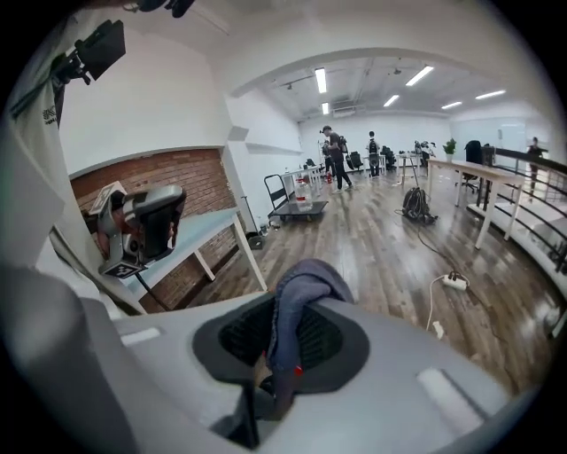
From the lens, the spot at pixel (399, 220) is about one hundred fifty centimetres away.
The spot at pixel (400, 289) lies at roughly seventy-five centimetres from the camera.
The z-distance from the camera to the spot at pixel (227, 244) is one hundred seventy-two centimetres.
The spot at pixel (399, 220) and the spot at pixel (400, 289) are one hundred eighteen centimetres apart.
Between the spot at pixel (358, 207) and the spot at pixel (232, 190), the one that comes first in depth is the spot at pixel (232, 190).
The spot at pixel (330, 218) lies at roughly two hundred eight centimetres from the camera.
